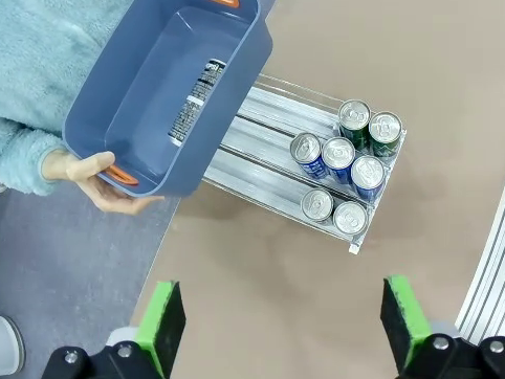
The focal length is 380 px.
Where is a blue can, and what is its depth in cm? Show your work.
Pixel: (367, 170)
Endpoints: (352, 179), (383, 179)
Apparent size = 383 - 352 = 31 px
Actual size ≈ 4.7 cm
Distance = focal length · actual size / apparent size = 380 · 4.7 / 31 = 57.6 cm
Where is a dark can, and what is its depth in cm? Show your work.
Pixel: (306, 147)
Endpoints: (295, 160), (321, 153)
Apparent size = √((321 - 295)² + (160 - 153)²) = 27 px
Actual size ≈ 4.1 cm
Distance = focal length · actual size / apparent size = 380 · 4.1 / 27 = 57.7 cm
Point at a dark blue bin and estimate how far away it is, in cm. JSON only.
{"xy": [188, 19], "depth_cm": 61.1}
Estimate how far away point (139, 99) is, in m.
0.604
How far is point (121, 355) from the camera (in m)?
0.099
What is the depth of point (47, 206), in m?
1.956
